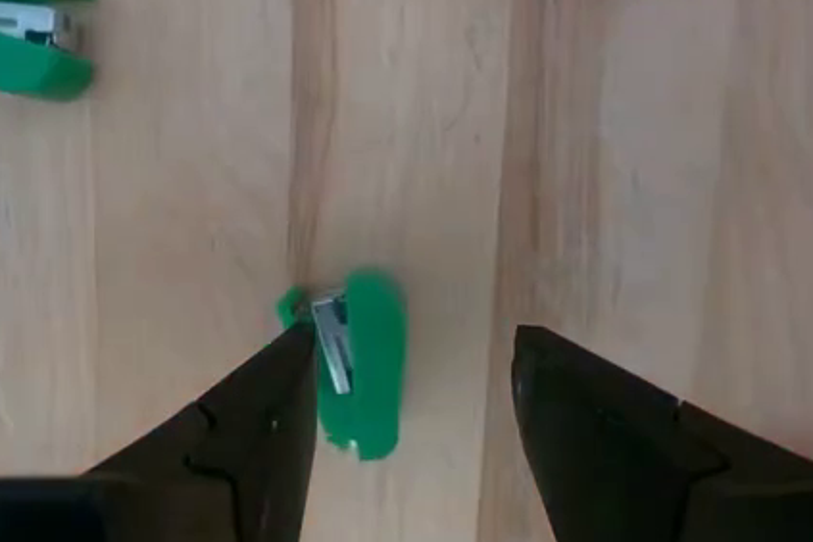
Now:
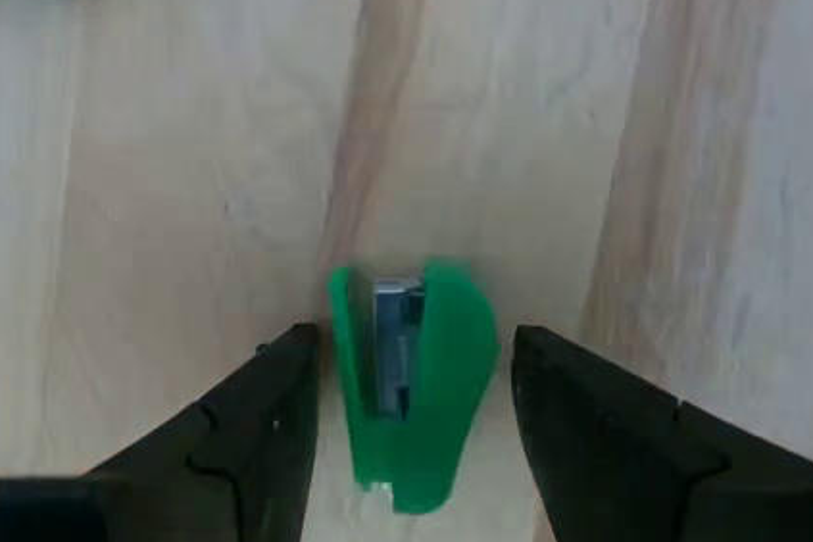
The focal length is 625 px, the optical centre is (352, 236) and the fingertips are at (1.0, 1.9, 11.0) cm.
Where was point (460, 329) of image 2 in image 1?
[377, 321]
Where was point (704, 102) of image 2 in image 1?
[563, 119]
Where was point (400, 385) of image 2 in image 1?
[346, 368]
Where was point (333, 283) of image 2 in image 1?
[280, 304]
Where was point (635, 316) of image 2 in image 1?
[533, 288]
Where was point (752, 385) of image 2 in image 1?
[633, 331]
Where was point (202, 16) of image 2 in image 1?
[178, 104]
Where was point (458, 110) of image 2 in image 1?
[375, 150]
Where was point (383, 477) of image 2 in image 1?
[349, 436]
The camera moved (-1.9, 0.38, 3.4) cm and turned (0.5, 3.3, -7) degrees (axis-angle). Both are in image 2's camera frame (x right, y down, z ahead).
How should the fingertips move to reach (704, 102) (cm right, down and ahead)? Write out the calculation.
Match in image 1: (563, 119)
Lens distortion: small
Corrected for the turn = (563, 119) rotated by (-0.5, -3.3, 7) degrees = (535, 151)
Disparity in x = 535 - 704 = -169 px
Pixels from centre = 535 - 352 = 183 px
Depth = (focal length * move right - pixels from centre * move ahead) / disparity = (625 * (-1.9) - 183 * 3.4) / (-169) = (-1187.5 - 622.2) / (-169) = -1809.7 / (-169) = 10.7 cm
Right of the camera = (x - centre x) * depth / focal length = (704 - 352) * 10.7 / 625 = 6.0 cm
Down from the camera = (y - centre y) * depth / focal length = (102 - 236) * 10.7 / 625 = -2.3 cm
Offset = (right, down, depth) - fingertips = (6.0, -2.3, 10.7) - (1.0, 1.9, 11.0) = (5.0, -4.2, -0.3) cm
Between the fingers? no
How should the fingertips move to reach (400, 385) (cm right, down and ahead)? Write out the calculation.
Match in image 1: (346, 368)
Lens distortion: small
Corrected for the turn = (346, 368) rotated by (-0.5, -3.3, 7) degrees = (294, 370)
Disparity in x = 294 - 400 = -106 px
Pixels from centre = 294 - 352 = -58 px
Depth = (focal length * move right - pixels from centre * move ahead) / disparity = (625 * (-1.9) - (-58) * 3.4) / (-106) = (-1187.5 - (-197.2)) / (-106) = -990.3 / (-106) = 9.3 cm
Right of the camera = (x - centre x) * depth / focal length = (400 - 352) * 9.3 / 625 = 0.7 cm
Down from the camera = (y - centre y) * depth / focal length = (385 - 236) * 9.3 / 625 = 2.2 cm
Offset = (right, down, depth) - fingertips = (0.7, 2.2, 9.3) - (1.0, 1.9, 11.0) = (-0.3, 0.3, -1.7) cm
Between the fingers? yes
